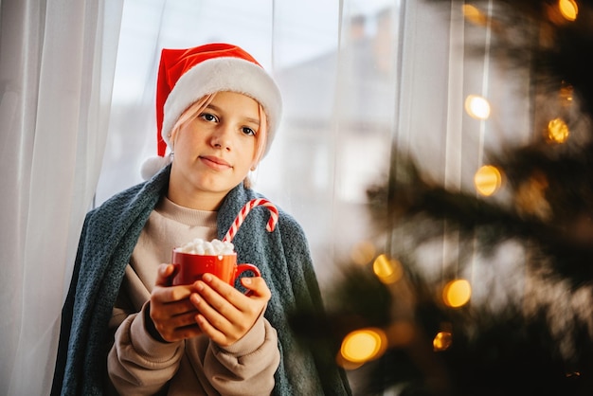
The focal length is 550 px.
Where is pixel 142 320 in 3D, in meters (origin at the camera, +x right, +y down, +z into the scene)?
(-0.27, 0.22, 0.97)

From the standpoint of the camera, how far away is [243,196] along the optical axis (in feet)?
4.06

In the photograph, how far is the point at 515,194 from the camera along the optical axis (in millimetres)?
413

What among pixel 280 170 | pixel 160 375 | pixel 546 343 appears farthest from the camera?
pixel 280 170

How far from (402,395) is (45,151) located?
3.47ft

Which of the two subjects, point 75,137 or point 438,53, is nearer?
point 75,137

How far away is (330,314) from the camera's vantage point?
378 millimetres

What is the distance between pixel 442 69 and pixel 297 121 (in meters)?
0.46

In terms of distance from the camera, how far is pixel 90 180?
1.25m

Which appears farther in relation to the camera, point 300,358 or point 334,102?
point 334,102

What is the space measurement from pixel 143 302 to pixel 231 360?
0.26 meters

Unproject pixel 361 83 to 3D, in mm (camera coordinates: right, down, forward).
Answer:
(179, -316, 1528)

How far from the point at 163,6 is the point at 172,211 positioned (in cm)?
52

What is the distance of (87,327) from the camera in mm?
1132

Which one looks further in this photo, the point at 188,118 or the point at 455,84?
the point at 455,84

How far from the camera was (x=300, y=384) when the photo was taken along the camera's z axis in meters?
1.15

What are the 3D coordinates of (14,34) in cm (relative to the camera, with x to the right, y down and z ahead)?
(-60, -35, 117)

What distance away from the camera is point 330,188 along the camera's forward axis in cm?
149

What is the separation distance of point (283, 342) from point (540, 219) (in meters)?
0.83

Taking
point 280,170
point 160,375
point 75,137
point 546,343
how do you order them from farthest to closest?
point 280,170 > point 75,137 > point 160,375 > point 546,343

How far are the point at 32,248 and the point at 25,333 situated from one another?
0.18m

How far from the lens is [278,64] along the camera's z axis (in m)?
1.45

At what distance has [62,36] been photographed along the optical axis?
121 centimetres
